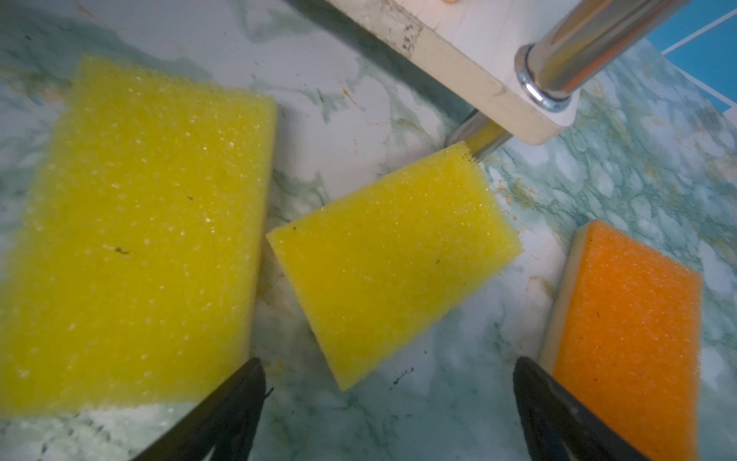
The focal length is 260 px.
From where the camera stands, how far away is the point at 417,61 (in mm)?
109

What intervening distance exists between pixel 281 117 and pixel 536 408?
0.159 meters

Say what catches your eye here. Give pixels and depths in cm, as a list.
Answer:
- flat orange sponge (626, 319): 14.8 cm

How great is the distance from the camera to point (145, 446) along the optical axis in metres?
0.095

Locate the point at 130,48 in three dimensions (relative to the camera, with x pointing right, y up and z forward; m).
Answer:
(-0.124, 0.078, 0.123)

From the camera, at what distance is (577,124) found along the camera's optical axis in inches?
8.71

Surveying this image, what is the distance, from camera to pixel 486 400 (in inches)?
5.48

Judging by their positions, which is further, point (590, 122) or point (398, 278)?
point (590, 122)

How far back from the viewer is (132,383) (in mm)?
81

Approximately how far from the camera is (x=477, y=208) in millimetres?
140

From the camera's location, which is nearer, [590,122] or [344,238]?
[344,238]

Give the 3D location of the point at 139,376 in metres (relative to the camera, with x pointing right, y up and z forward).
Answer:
(-0.079, -0.046, 0.082)

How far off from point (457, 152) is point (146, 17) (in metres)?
0.172

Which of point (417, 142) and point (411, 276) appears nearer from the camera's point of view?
point (411, 276)

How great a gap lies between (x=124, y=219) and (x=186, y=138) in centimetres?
3.5

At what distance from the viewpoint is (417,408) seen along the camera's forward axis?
0.417 ft

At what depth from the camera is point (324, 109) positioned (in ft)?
0.488

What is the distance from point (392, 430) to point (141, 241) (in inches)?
4.98
